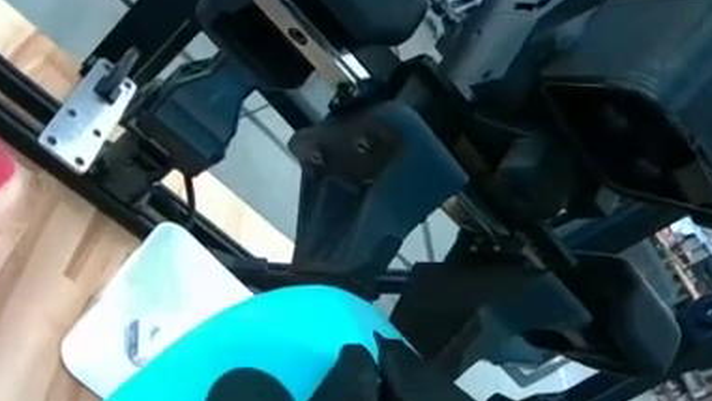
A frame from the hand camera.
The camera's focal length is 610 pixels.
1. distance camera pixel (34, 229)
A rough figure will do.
Close to 49 centimetres.
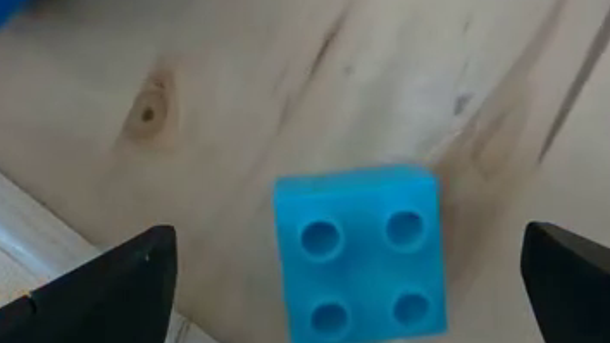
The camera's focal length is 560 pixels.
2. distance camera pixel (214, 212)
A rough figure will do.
Close to 13 centimetres.
